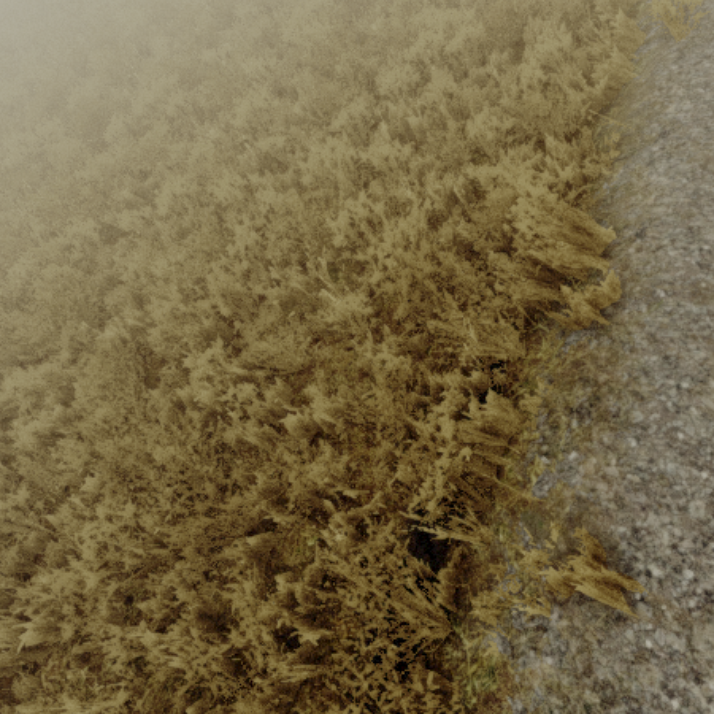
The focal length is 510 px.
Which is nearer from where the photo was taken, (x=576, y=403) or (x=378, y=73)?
(x=576, y=403)

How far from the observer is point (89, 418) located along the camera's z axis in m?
4.38

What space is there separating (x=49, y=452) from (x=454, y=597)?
13.8ft

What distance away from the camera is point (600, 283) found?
3.00 m

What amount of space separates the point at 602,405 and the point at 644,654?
1228 millimetres

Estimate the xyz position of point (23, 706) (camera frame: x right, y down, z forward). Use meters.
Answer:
(-2.01, 2.12, 3.56)

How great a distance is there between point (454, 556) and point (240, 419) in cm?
229

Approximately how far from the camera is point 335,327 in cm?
437

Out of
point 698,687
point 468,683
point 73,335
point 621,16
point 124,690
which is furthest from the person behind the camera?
point 73,335

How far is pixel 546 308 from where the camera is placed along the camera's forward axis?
12.0ft

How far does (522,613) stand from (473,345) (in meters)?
1.68

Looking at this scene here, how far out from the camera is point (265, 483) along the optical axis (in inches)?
152

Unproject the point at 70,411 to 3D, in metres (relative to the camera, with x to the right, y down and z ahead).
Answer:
(-2.72, 0.50, 5.33)

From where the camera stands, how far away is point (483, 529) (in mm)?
3100

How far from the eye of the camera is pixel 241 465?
13.7ft

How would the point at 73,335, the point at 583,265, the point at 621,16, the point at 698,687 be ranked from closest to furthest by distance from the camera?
the point at 698,687
the point at 583,265
the point at 621,16
the point at 73,335

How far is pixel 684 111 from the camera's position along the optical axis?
3.57 meters

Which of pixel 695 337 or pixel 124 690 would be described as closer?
pixel 695 337

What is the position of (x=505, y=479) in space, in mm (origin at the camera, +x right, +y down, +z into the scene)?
(970, 785, 3255)

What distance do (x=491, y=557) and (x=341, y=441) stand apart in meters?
1.46

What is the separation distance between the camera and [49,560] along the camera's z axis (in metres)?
4.34

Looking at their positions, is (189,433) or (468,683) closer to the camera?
(468,683)

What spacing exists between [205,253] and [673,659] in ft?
16.5
